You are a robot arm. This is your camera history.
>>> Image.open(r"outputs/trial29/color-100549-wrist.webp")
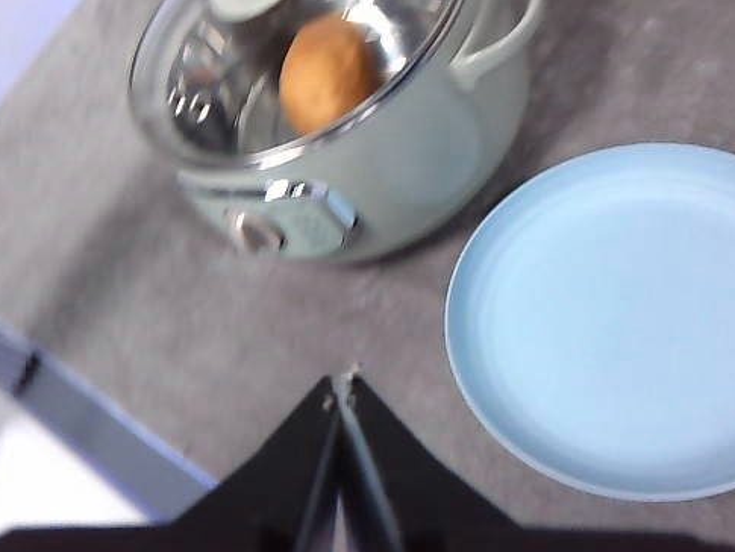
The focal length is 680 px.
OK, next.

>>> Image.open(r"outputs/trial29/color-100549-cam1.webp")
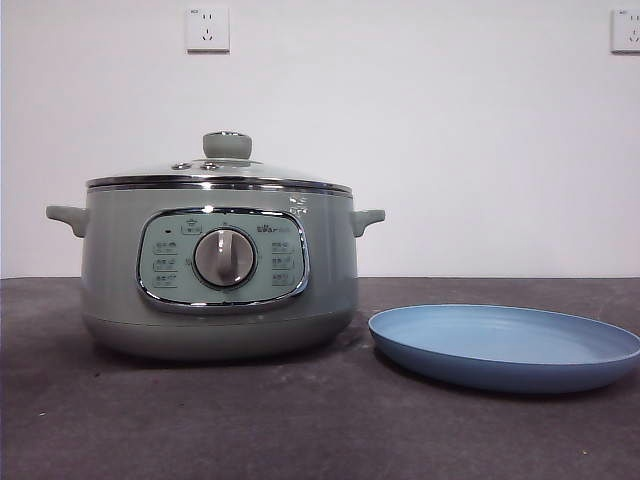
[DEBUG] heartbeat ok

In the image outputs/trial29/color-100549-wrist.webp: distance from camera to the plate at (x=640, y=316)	37.7 centimeters
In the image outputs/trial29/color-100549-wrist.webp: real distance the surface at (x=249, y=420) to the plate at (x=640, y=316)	25.2 centimeters
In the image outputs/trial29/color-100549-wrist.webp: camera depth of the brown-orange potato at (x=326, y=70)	43.3 centimeters
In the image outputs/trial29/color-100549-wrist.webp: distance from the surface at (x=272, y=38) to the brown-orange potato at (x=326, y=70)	10.0 centimeters
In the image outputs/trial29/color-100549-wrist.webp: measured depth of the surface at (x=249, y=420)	45.7 centimeters
